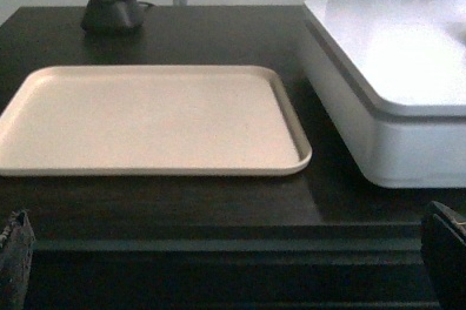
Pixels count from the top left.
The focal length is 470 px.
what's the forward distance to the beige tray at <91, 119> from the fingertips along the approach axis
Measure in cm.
36.1
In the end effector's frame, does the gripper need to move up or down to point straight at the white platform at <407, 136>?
down
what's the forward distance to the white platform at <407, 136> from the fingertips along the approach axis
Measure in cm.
22.1
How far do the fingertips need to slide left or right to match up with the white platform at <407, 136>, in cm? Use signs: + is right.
+16.2
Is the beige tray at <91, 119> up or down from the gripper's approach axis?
down
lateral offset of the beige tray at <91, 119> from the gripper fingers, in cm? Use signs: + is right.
-10.3
